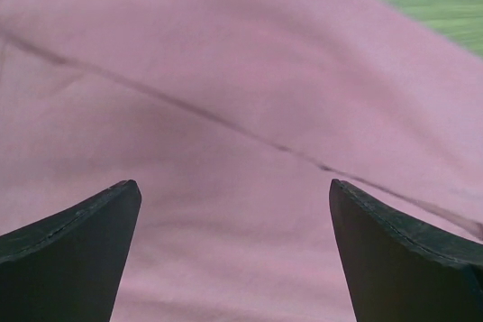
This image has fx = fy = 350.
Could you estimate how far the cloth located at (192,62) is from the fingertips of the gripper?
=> 8.3cm.
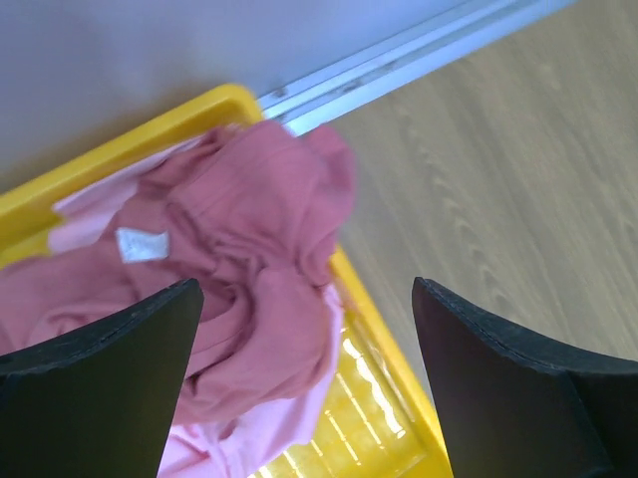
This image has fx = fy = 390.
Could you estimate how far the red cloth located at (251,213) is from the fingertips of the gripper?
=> 13.6cm.
